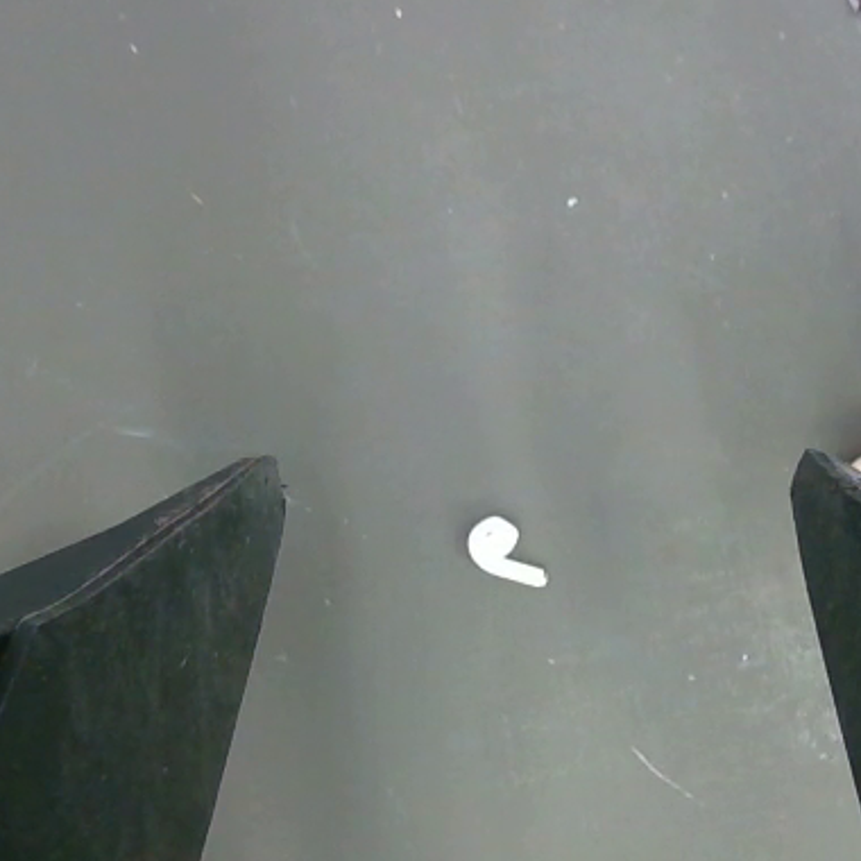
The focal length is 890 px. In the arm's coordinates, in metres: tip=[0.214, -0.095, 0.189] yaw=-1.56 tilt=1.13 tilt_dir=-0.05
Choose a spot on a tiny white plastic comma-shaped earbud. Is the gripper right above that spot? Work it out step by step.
Tiny white plastic comma-shaped earbud: pixel (495, 538)
Spot straight below the gripper: (479, 537)
Error right in the picture ~ 0.006 m
Error up in the picture ~ 0.000 m
Picture right, in the arm's axes = (cos(yaw), sin(yaw)) = (cos(-1.56), sin(-1.56)) = (0.011, -1.000)
Picture up, in the arm's axes = (-sin(yaw), cos(yaw)) = (1.000, 0.011)
Move = error right * picture right + error up * picture up = 0.006 * (0.011, -1.000) + 0.000 * (1.000, 0.011) = (0.000, -0.006) m
Target = tip + move = (0.214, -0.095) + (0.000, -0.006) = (0.214, -0.101) m
Length of the move = sqrt(0.000**2 + (-0.006)**2) = 0.006 m
Lined up (within 0.02 m)? 0.006 < 0.02, so yes
